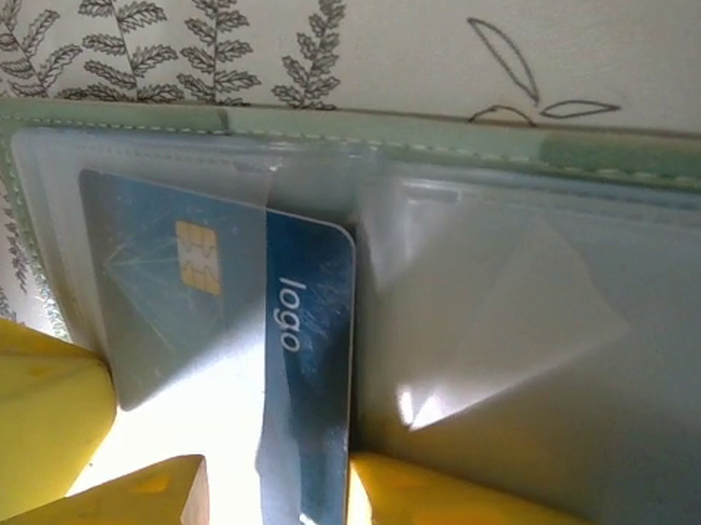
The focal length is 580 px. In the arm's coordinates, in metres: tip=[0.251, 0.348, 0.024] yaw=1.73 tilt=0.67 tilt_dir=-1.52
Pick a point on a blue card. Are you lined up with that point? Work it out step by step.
Blue card: at (310, 335)
Going straight down, the gripper lands at: (291, 466)
Error right in the image: about 0.003 m
Error up in the image: about 0.027 m
Image right, in the arm's axes = (cos(yaw), sin(yaw)) = (cos(1.73), sin(1.73)) = (-0.159, 0.987)
Image up, in the arm's axes = (-sin(yaw), cos(yaw)) = (-0.987, -0.159)
Move = error right * image right + error up * image up = 0.003 * (-0.159, 0.987) + 0.027 * (-0.987, -0.159) = (-0.027, -0.001) m
Goal = tip + move = (0.251, 0.348) + (-0.027, -0.001) = (0.224, 0.347) m
Length of the move = sqrt((-0.027)^2 + (-0.001)^2) = 0.027 m
Lined up (within 0.02 m)? 0.027 >= 0.02, so no
